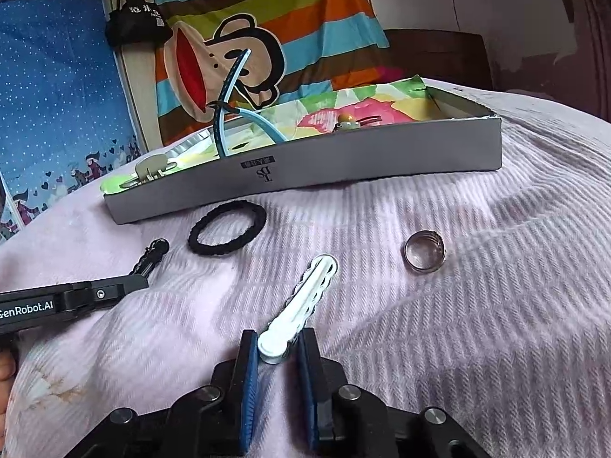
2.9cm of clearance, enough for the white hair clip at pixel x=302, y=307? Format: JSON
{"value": true}
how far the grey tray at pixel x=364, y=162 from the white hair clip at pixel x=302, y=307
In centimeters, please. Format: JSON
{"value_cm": 10.1}
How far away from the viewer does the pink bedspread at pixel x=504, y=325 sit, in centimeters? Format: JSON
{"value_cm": 6.2}
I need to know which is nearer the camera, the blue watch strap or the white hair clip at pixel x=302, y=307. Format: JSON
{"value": "white hair clip"}
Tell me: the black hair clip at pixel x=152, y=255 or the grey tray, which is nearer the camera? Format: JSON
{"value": "grey tray"}
